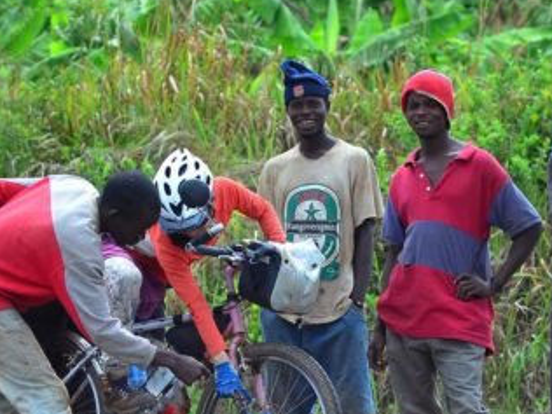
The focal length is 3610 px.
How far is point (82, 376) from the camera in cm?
1539

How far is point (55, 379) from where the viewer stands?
14.7 meters

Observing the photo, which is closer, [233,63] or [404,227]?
[404,227]

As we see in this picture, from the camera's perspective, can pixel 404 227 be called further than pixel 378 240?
No

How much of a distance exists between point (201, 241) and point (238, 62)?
12.0 metres

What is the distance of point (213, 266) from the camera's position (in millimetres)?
23388

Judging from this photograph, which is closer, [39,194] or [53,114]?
[39,194]

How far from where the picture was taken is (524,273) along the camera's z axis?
22.2 meters

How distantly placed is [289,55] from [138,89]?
3953mm

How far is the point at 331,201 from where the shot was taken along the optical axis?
52.1 ft

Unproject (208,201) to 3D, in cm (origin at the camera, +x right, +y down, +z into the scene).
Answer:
(-28, -2, 1482)

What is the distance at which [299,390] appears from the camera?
15.1 meters

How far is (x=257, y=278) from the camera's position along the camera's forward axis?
1511cm

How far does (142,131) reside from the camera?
26.1 meters

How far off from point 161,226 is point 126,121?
1121cm

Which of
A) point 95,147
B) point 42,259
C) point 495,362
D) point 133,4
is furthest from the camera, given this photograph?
point 133,4

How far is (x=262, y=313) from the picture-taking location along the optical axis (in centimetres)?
1631

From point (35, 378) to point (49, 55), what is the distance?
18308mm

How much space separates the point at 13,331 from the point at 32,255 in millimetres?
373

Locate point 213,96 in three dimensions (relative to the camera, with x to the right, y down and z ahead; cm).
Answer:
(-45, -80, 2621)

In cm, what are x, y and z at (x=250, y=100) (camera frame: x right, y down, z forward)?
(-18, -77, 2605)

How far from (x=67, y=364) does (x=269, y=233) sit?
1033 mm

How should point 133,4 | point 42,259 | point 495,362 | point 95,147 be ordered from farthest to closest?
1. point 133,4
2. point 95,147
3. point 495,362
4. point 42,259
